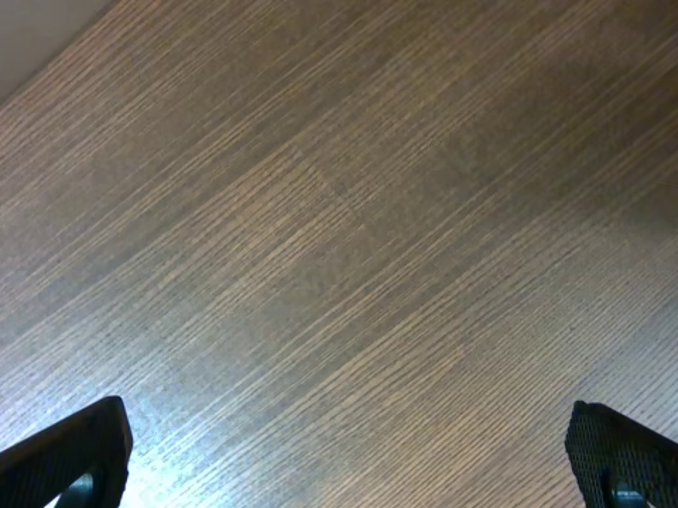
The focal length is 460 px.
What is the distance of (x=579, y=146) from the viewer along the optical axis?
24.3 cm

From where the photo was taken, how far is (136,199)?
27.1cm

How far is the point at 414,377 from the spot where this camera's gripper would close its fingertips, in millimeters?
159

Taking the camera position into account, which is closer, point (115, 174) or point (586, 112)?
point (586, 112)

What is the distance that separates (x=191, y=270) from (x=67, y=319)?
0.261 ft

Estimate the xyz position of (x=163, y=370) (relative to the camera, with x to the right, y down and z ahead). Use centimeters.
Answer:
(-9.9, 6.6, 26.3)

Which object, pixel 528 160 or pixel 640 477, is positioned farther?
pixel 528 160

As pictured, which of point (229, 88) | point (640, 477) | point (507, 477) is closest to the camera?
point (640, 477)

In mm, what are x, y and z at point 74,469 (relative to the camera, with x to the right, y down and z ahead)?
(-44, 36, 77)

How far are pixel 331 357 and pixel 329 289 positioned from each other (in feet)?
0.122

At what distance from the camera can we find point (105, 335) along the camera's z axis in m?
0.268

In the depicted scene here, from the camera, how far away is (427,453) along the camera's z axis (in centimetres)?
24.3

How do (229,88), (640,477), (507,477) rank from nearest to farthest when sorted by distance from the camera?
(640,477) → (507,477) → (229,88)

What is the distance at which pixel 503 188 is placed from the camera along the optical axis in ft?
0.807

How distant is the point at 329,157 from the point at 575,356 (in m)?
0.171

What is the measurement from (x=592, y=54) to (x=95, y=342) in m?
0.324

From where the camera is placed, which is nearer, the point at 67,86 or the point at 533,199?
the point at 533,199

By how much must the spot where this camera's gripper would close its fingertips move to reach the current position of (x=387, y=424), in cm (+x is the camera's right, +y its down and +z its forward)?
(2.2, 5.7, 15.2)

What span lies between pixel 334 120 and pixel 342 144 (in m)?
0.015

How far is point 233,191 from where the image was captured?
26.4cm

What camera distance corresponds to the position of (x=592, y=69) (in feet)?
0.802

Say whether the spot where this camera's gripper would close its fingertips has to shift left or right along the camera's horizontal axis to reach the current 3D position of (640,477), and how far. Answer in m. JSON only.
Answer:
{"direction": "right", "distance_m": 0.044}

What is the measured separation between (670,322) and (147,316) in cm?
28.6

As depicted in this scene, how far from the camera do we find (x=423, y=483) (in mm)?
242

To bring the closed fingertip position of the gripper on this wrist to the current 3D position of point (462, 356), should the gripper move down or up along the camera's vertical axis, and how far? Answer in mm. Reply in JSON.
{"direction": "down", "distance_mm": 21}

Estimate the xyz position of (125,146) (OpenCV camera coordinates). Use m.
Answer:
(-0.125, -0.063, 0.273)

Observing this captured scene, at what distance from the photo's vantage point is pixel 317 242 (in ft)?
0.841
